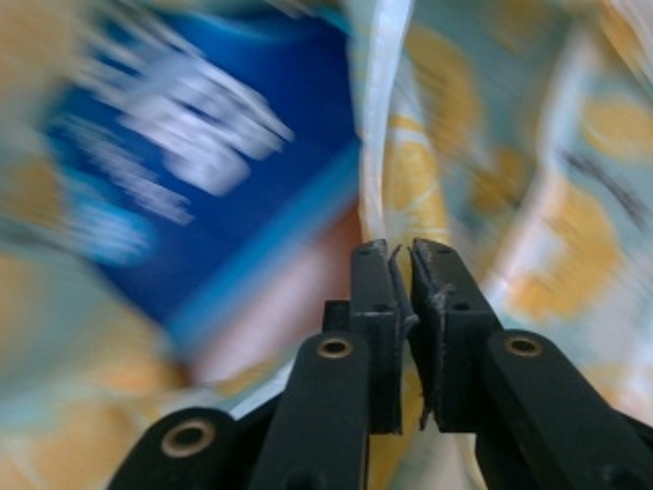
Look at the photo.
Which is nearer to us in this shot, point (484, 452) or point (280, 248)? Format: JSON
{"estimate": "point (484, 452)"}
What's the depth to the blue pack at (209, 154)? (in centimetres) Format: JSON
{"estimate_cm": 13.9}
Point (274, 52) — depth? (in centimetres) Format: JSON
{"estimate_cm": 15.0}
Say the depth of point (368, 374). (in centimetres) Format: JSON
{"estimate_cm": 6.3}
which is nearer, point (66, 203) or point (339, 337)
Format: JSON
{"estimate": "point (339, 337)"}
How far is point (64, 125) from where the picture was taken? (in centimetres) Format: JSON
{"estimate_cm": 13.6}
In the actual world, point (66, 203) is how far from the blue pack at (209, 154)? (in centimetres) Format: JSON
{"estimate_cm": 4.3}
